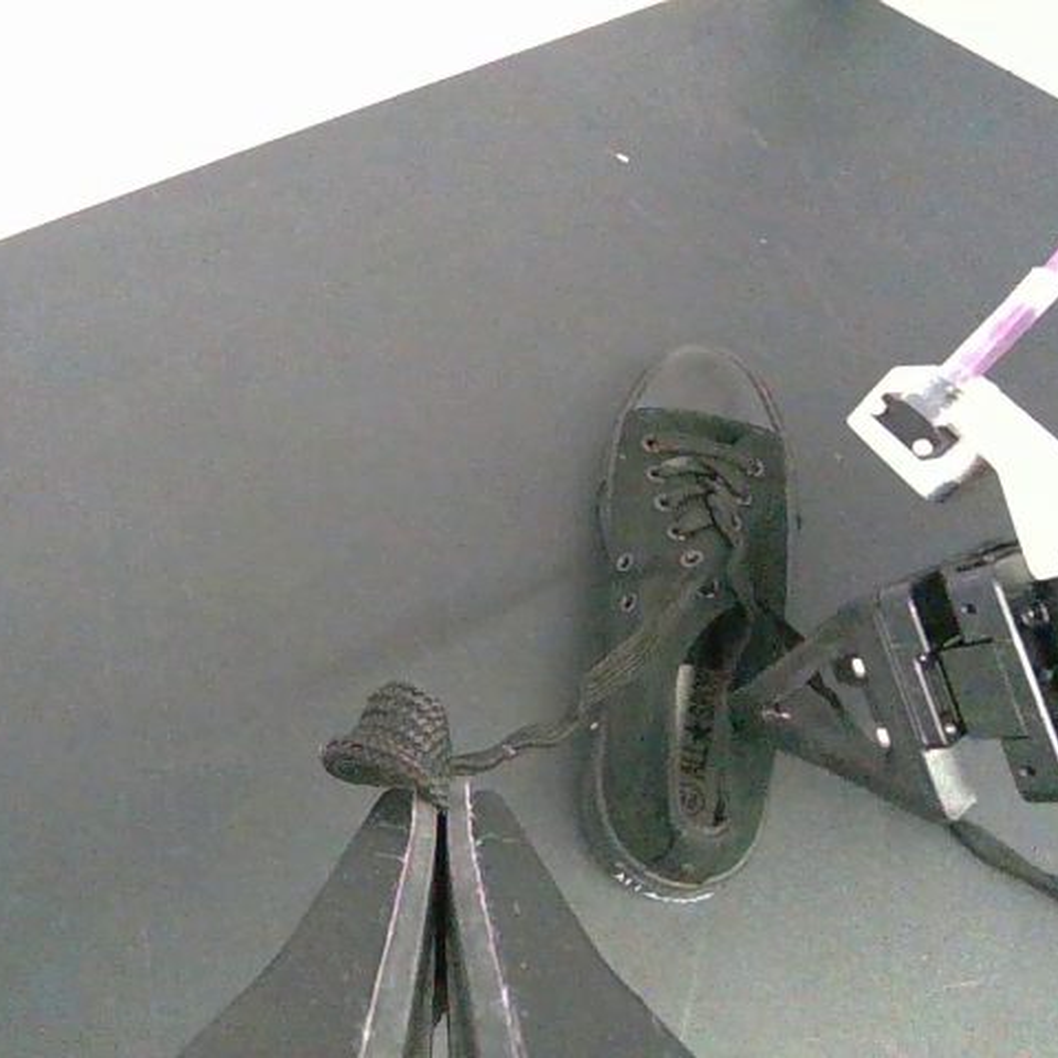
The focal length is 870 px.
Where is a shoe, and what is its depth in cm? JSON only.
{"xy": [699, 474], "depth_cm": 36.9}
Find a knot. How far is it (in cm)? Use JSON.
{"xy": [395, 748], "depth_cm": 9.7}
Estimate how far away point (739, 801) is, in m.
0.296
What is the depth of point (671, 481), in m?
0.370
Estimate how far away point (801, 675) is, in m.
0.276
